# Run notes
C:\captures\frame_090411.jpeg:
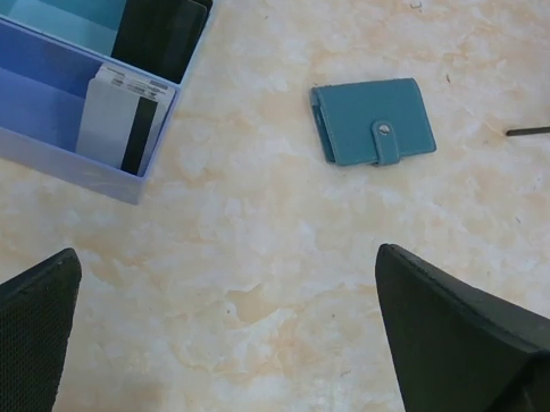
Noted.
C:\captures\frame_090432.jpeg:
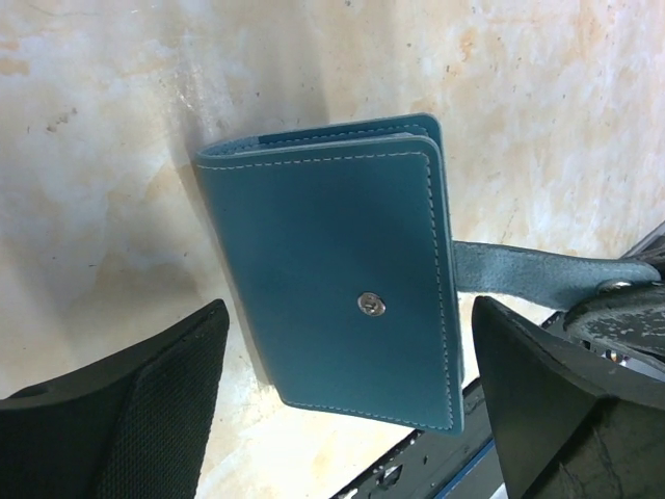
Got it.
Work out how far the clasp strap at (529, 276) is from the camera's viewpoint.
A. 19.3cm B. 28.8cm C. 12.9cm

C

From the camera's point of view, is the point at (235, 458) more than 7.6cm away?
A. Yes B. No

A

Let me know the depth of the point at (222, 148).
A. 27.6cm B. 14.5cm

B

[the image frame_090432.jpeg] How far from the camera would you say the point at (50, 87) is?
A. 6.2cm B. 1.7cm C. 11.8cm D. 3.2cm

C

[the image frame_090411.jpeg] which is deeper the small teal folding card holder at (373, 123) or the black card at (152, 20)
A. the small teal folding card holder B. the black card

A

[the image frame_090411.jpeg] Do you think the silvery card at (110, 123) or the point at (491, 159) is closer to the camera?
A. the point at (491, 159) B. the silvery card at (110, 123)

B

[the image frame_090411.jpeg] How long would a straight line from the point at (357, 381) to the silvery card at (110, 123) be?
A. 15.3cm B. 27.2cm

B

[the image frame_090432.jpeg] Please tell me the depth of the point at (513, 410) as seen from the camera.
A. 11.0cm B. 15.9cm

A

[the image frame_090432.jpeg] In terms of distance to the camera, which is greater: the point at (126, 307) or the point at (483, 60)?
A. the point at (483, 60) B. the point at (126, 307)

A

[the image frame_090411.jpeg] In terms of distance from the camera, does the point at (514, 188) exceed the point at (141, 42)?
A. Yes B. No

A

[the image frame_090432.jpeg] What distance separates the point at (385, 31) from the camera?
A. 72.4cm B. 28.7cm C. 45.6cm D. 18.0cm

D

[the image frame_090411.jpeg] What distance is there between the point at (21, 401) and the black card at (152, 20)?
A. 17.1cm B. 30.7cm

B

